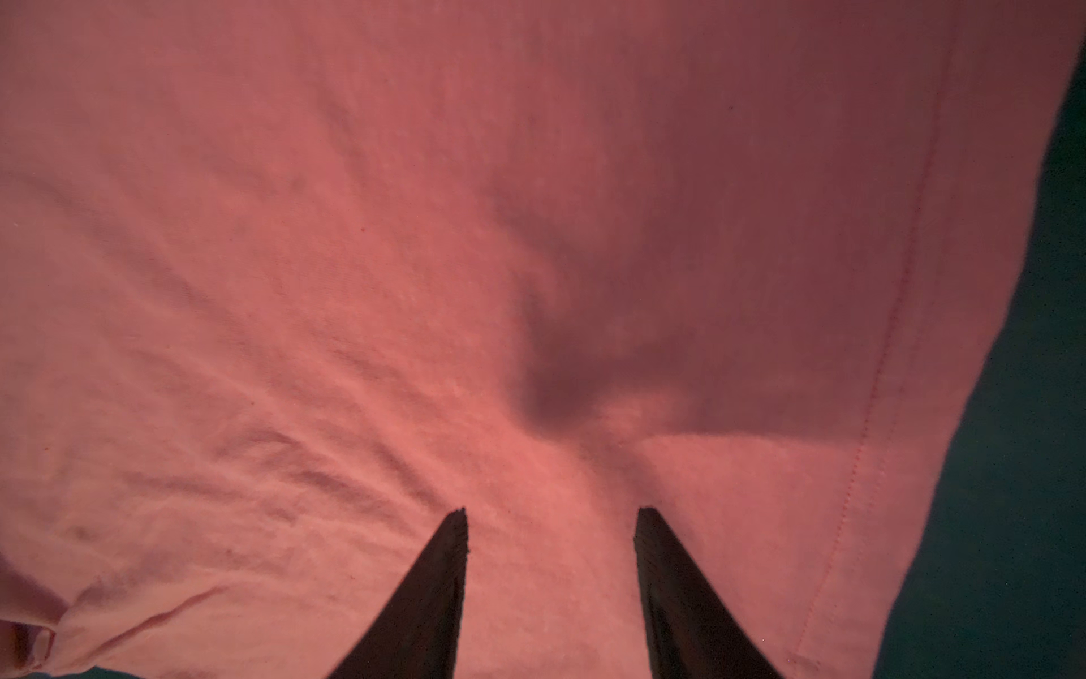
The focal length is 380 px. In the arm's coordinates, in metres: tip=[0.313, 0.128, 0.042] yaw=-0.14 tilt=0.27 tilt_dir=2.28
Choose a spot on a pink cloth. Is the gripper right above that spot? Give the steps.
Pink cloth: at (552, 265)
Where the gripper would land: (556, 463)
Error right in the image ≈ -0.001 m
Error up in the image ≈ 0.059 m
Image right, in the arm's axes = (cos(yaw), sin(yaw)) = (cos(-0.14), sin(-0.14)) = (0.990, -0.140)
Image up, in the arm's axes = (-sin(yaw), cos(yaw)) = (0.140, 0.990)
Move = error right × image right + error up × image up = -0.001 × (0.990, -0.140) + 0.059 × (0.140, 0.990) = (0.007, 0.059) m
Goal = tip + move = (0.313, 0.128) + (0.007, 0.059) = (0.320, 0.187) m
Length of the move = √(0.007² + 0.059²) = 0.059 m
Lined up (within 0.02 m)? 0.059 ≥ 0.02, so no
